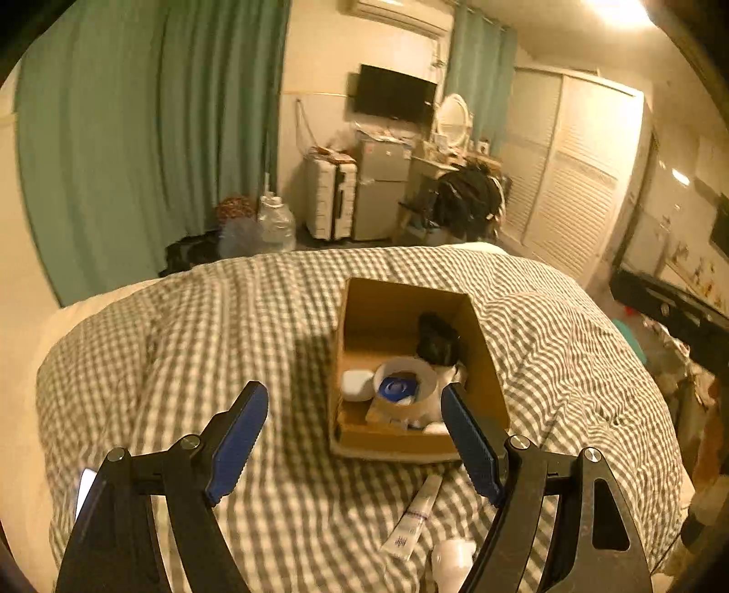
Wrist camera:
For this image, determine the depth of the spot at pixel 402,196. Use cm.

205 cm.

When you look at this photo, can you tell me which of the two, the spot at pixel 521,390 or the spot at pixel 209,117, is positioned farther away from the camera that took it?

The spot at pixel 209,117.

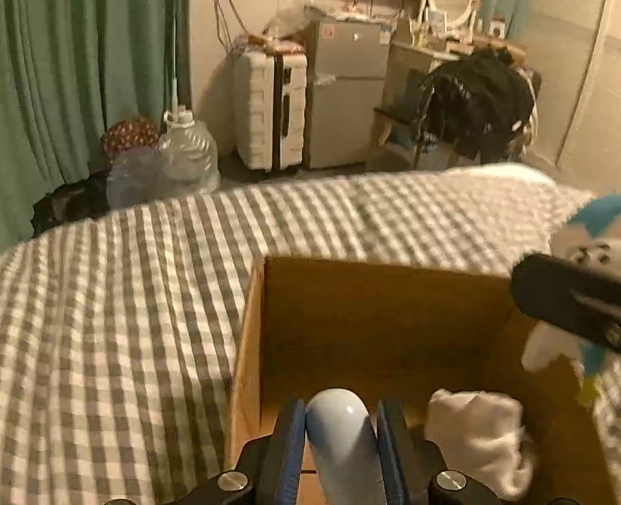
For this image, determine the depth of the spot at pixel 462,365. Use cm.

28 cm.

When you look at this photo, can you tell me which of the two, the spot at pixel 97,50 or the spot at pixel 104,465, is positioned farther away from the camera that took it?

The spot at pixel 97,50.

